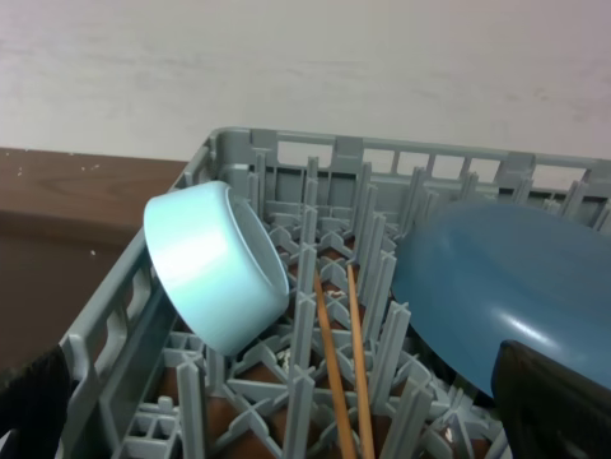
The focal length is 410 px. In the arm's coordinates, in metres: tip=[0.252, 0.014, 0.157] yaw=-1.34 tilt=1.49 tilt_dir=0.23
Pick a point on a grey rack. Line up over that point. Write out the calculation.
Grey rack: pixel (327, 204)
Going straight down, the gripper lands: below the picture
Offset right in the picture ≈ 0.055 m
Offset up in the picture ≈ 0.372 m
Picture right, in the arm's axes = (cos(yaw), sin(yaw)) = (cos(-1.34), sin(-1.34)) = (0.229, -0.973)
Picture up, in the arm's axes = (-sin(yaw), cos(yaw)) = (0.973, 0.229)
Move = offset right × picture right + offset up × picture up = 0.055 × (0.229, -0.973) + 0.372 × (0.973, 0.229) = (0.375, 0.032) m
Target = tip + move = (0.252, 0.014) + (0.375, 0.032) = (0.627, 0.046) m
Distance to move = √(0.375² + 0.032²) = 0.376 m
Lined up before the move (within 0.02 m)? 0.376 ≥ 0.02, so no
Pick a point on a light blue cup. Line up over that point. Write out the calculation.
Light blue cup: pixel (214, 255)
Going straight down, the gripper lands: below the picture
Offset right in the picture ≈ -0.037 m
Offset up in the picture ≈ 0.128 m
Picture right, in the arm's axes = (cos(yaw), sin(yaw)) = (cos(-1.34), sin(-1.34)) = (0.229, -0.973)
Picture up, in the arm's axes = (-sin(yaw), cos(yaw)) = (0.973, 0.229)
Move = offset right × picture right + offset up × picture up = -0.037 × (0.229, -0.973) + 0.128 × (0.973, 0.229) = (0.116, 0.065) m
Target = tip + move = (0.252, 0.014) + (0.116, 0.065) = (0.368, 0.079) m
Distance to move = √(0.116² + 0.065²) = 0.133 m
Lined up before the move (within 0.02 m)? 0.133 ≥ 0.02, so no
